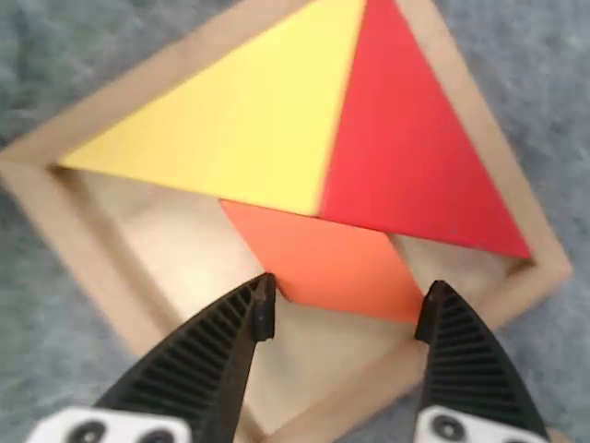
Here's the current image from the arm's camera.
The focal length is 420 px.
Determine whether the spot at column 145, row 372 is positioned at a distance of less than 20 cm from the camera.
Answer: yes
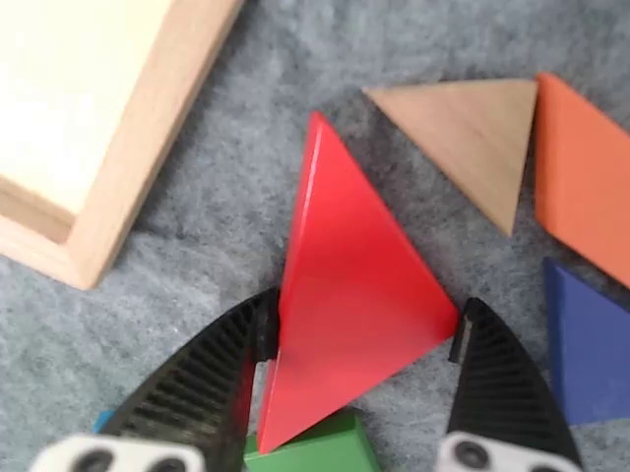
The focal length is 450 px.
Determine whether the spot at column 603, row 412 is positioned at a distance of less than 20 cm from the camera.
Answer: yes
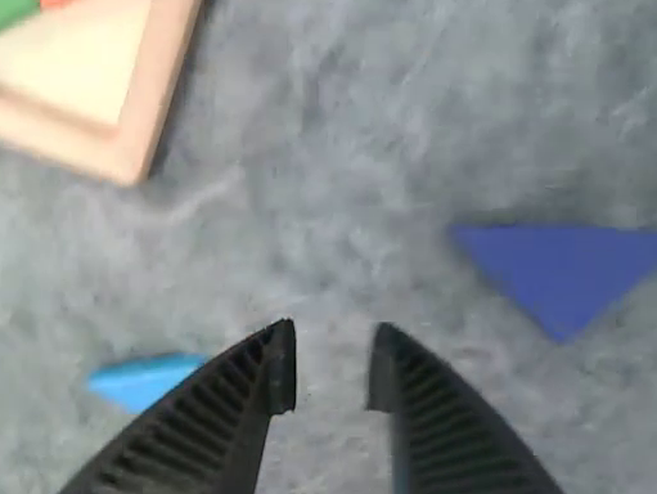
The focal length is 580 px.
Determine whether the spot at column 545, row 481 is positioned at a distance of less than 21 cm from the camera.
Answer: yes
